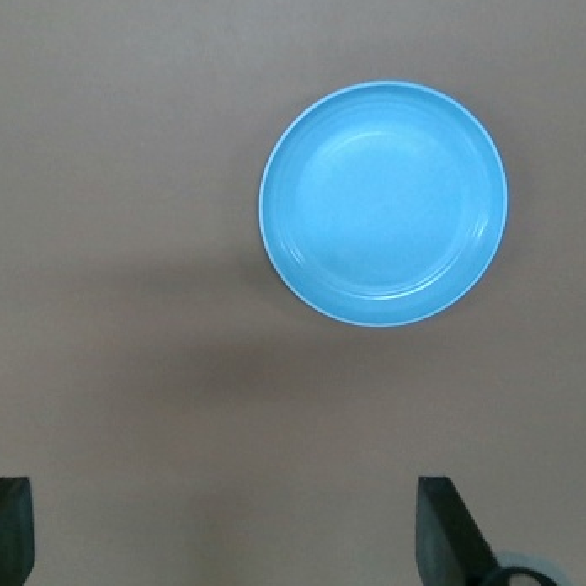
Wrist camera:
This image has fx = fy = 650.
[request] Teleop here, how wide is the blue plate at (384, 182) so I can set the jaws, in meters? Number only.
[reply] 0.195
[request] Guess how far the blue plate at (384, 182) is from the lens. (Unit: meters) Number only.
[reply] 0.532
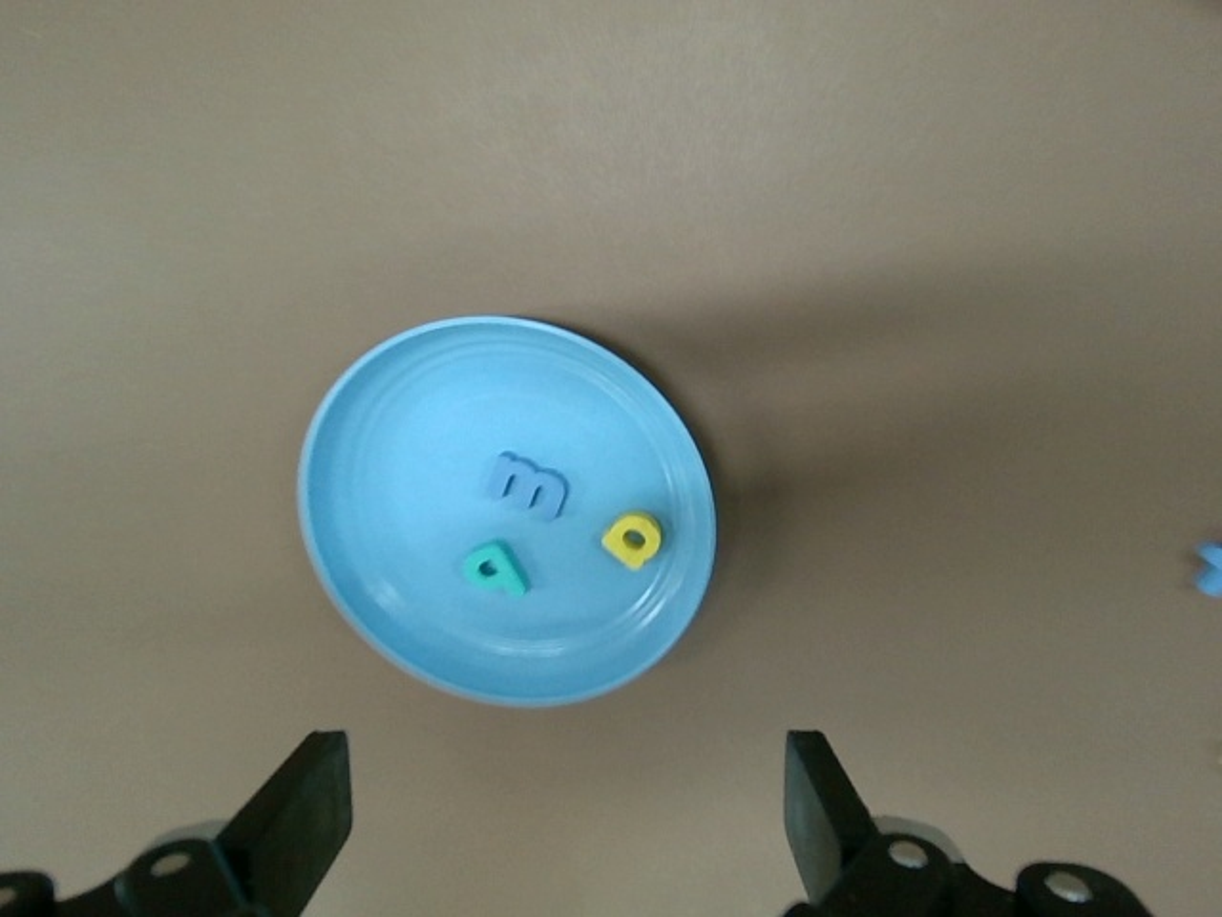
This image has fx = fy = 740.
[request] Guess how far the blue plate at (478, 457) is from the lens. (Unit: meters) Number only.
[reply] 0.356
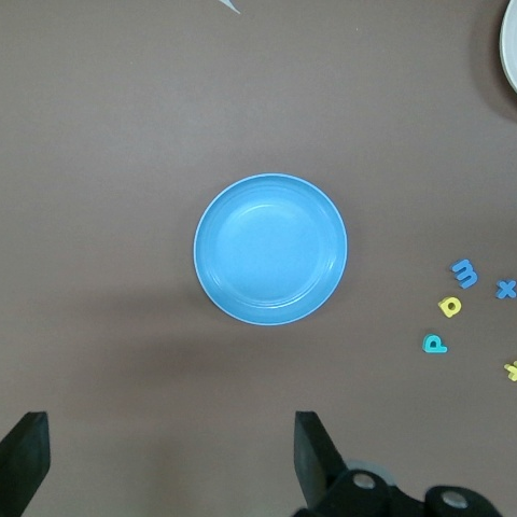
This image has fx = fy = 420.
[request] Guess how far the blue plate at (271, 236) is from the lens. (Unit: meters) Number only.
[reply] 0.551
